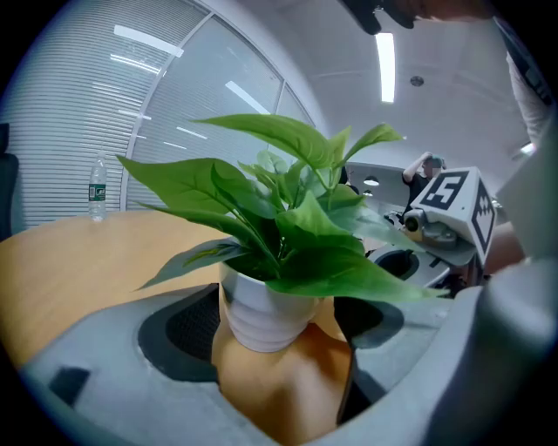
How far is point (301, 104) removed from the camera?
158.6 centimetres

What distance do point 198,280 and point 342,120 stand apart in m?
4.007

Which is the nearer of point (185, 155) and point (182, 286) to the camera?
point (182, 286)

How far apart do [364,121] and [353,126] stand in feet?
1.047

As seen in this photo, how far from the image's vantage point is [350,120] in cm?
259.8

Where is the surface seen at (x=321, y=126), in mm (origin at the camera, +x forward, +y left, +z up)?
(2324, -857, 1933)

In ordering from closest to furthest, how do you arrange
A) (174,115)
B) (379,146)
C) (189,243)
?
(189,243), (174,115), (379,146)

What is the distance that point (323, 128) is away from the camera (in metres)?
2.422

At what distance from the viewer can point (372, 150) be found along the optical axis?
2501 millimetres

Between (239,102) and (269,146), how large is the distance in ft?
1.796

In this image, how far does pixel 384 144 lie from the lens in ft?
7.668

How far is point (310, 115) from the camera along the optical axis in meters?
1.862

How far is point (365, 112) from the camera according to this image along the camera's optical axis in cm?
234.6

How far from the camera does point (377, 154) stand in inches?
96.56

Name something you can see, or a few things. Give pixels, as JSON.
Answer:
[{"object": "white ribbed flower pot", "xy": [262, 314]}, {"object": "water bottle", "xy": [98, 189]}]

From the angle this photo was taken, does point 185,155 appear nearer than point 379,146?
Yes

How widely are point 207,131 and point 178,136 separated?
0.213 meters

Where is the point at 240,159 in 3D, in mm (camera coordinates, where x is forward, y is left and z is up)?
(1064, 345, 526)
